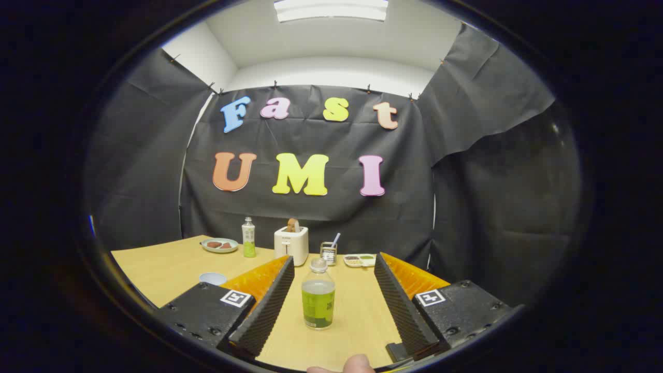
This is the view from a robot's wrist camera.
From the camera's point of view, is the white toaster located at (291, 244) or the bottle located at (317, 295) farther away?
The more distant is the white toaster.
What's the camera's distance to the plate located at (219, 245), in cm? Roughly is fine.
Its depth is about 65cm.
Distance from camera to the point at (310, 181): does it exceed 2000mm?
No.
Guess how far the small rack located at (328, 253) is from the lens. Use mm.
About 723mm from the camera.
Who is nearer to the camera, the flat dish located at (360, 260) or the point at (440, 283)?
Going with the point at (440, 283).
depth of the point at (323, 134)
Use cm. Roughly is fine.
The point at (323, 134) sits about 102cm away.
